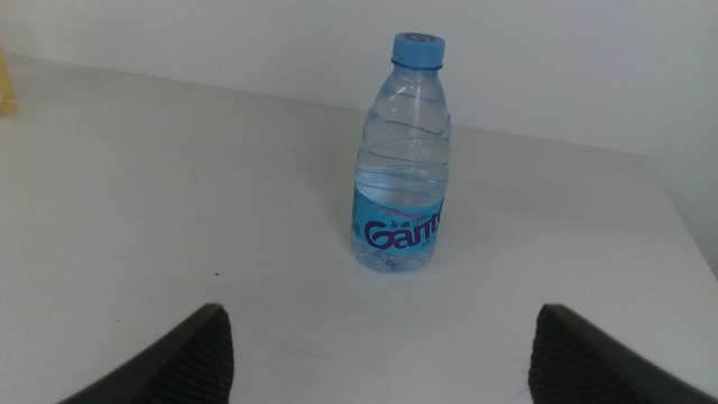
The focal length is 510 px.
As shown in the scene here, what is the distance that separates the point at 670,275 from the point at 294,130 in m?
0.388

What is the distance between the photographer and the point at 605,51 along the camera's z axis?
552 mm

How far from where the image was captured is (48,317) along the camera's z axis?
1.008 feet

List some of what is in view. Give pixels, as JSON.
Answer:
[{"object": "water bottle", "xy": [401, 168]}]

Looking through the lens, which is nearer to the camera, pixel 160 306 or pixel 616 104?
pixel 160 306

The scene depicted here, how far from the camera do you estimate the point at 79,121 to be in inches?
21.78

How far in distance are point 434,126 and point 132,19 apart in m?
0.508

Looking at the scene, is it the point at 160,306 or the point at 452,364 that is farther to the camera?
the point at 160,306

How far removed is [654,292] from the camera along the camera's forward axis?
0.375 m

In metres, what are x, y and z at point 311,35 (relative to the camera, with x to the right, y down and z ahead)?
(-0.048, -0.203, 0.610)

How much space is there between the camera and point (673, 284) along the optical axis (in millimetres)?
384

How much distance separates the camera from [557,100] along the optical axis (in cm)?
59.0

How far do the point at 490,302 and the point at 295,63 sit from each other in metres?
0.409

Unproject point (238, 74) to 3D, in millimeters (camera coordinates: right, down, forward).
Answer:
(-147, -168, 658)

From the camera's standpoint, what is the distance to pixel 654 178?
547 millimetres

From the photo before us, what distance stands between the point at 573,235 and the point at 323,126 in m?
0.299

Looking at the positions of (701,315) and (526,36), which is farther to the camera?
(526,36)

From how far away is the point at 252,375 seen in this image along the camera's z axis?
28.1cm
